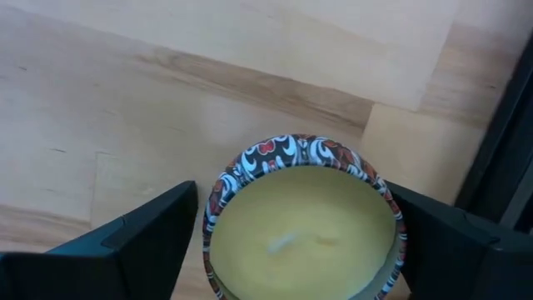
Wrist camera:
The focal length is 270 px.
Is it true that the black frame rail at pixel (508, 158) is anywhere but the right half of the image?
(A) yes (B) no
B
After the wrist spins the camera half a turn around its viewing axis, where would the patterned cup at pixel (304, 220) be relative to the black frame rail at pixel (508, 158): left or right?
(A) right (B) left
A
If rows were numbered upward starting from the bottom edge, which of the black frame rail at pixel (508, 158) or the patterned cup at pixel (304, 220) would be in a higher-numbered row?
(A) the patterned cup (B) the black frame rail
B
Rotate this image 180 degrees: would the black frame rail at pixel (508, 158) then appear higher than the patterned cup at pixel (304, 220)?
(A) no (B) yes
A
